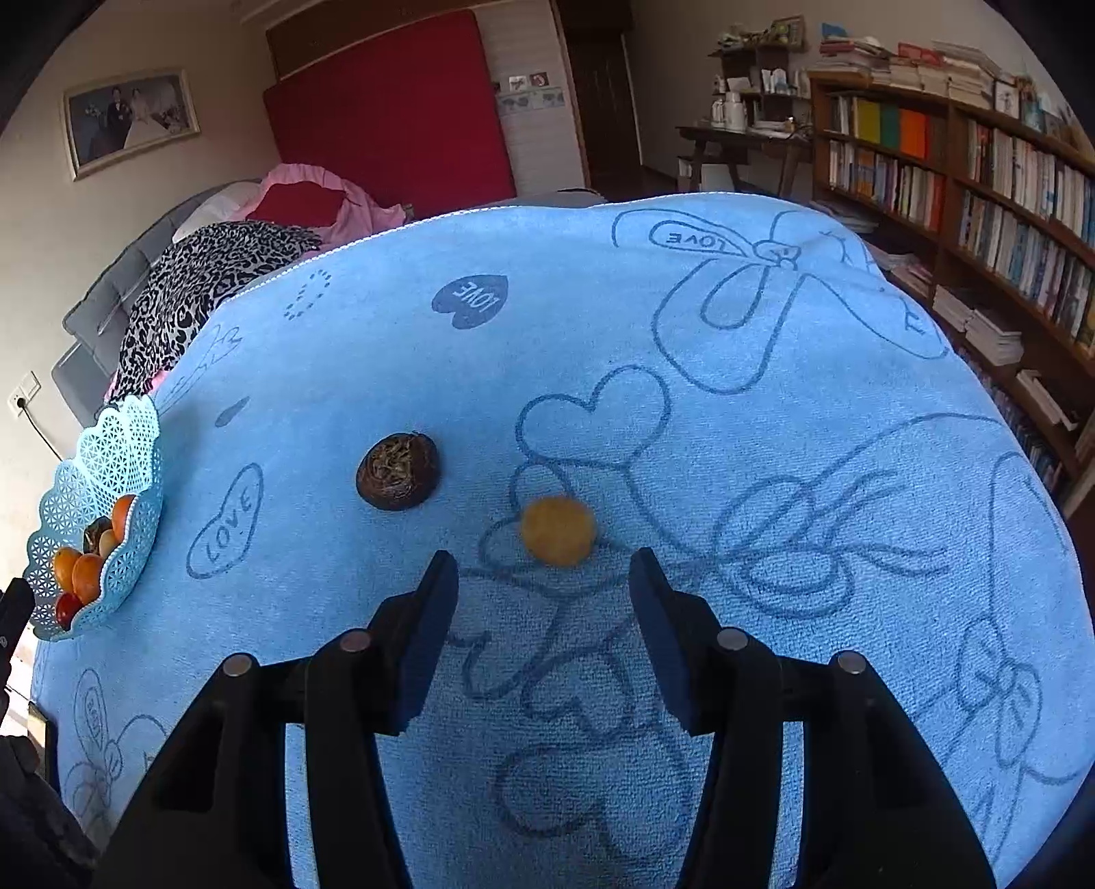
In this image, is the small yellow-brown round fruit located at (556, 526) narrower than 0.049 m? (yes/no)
yes

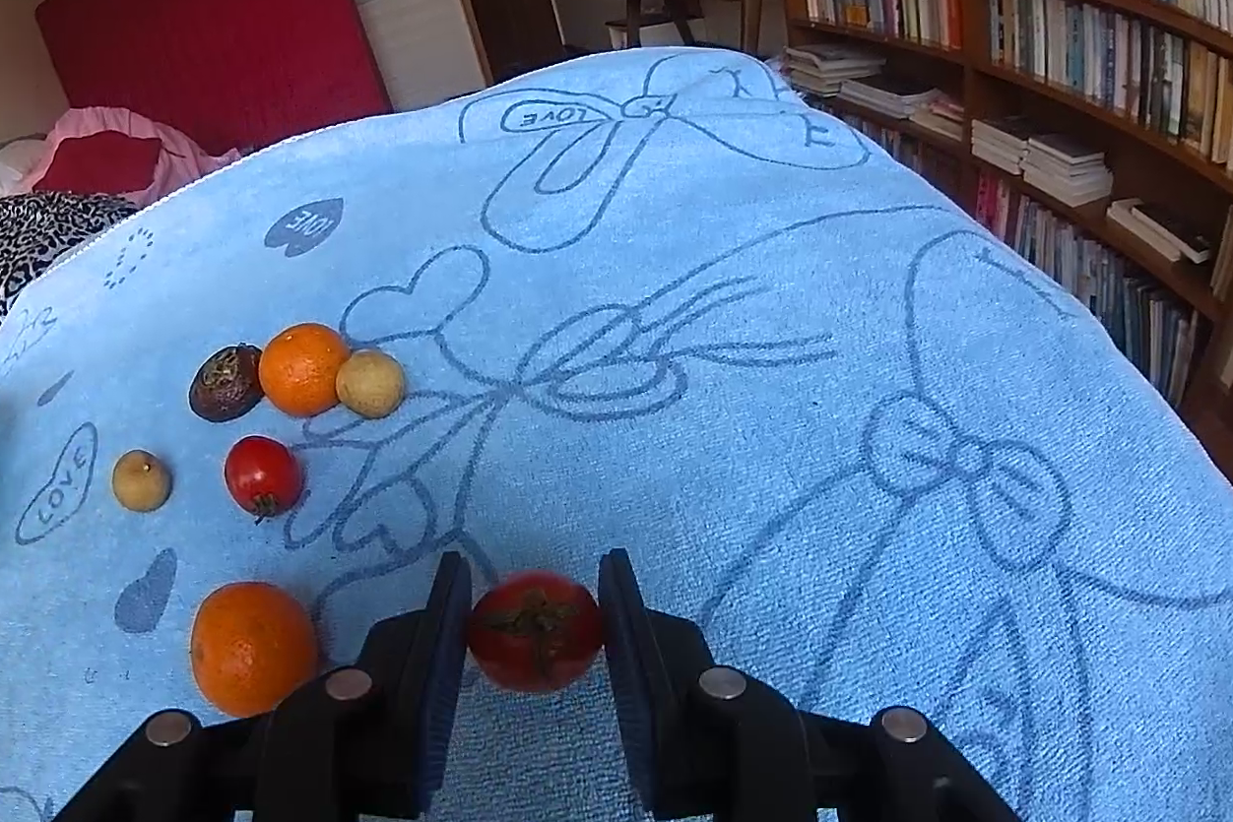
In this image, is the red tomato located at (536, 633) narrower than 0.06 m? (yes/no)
yes

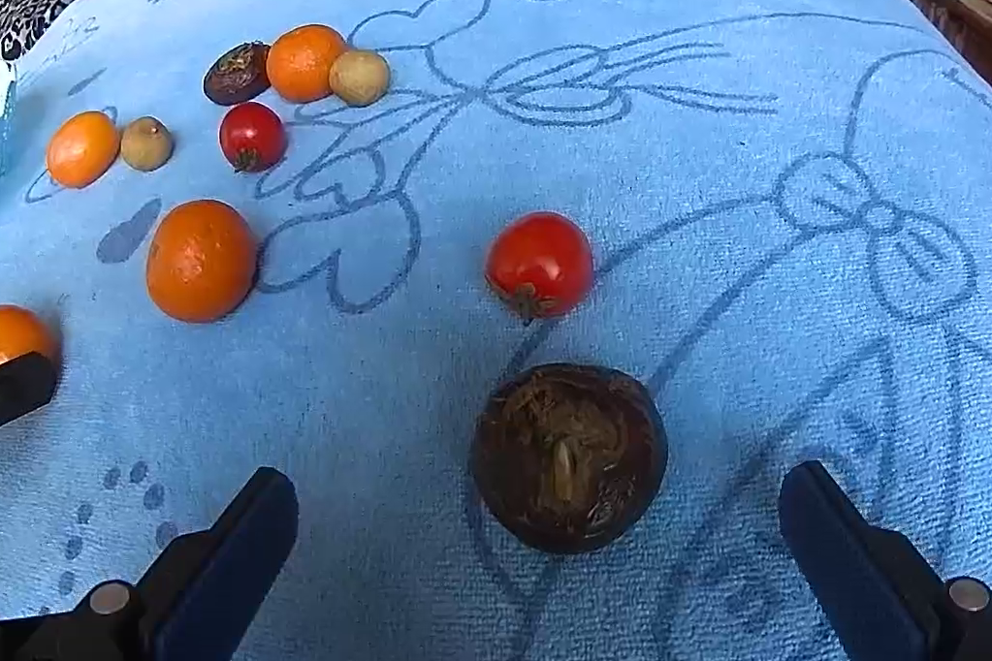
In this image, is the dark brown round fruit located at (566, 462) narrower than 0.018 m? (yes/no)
no

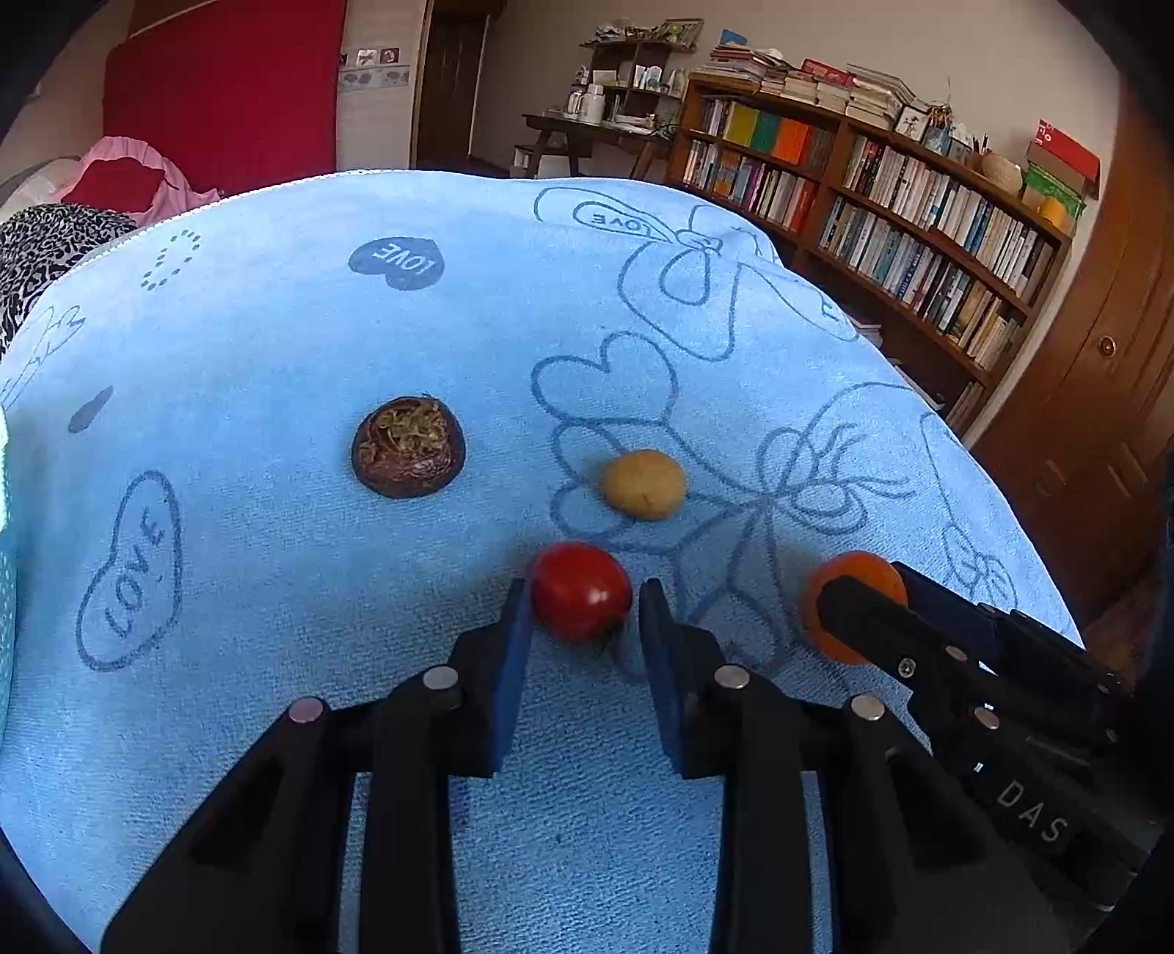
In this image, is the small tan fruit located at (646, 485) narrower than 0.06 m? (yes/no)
yes

